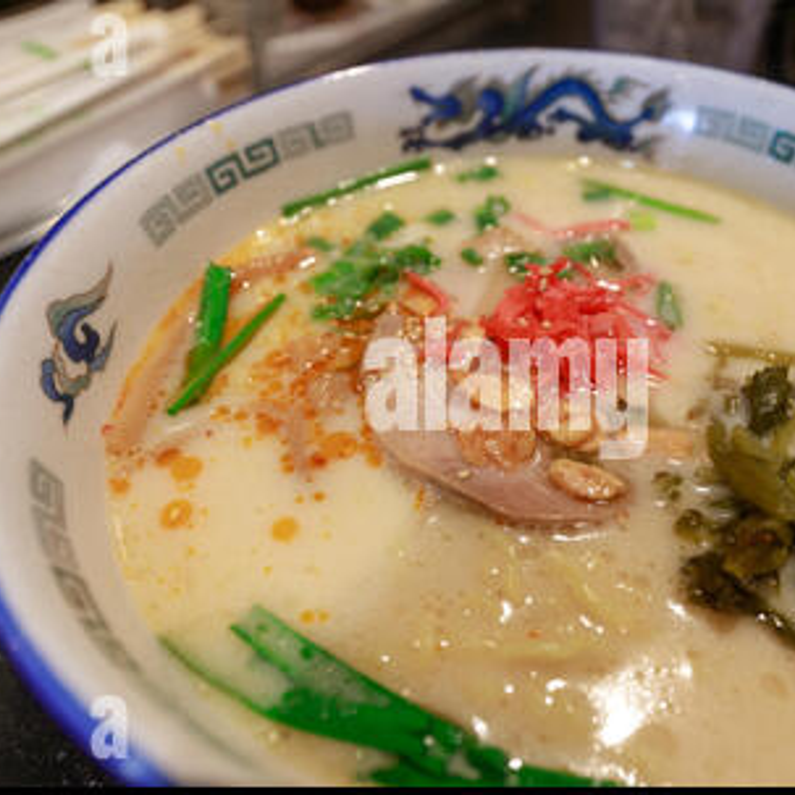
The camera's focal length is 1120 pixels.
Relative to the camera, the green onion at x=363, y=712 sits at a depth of 16.8 cm.
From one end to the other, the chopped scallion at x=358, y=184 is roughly 3.7 cm.
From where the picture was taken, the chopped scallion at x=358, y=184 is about 26.0 cm away.
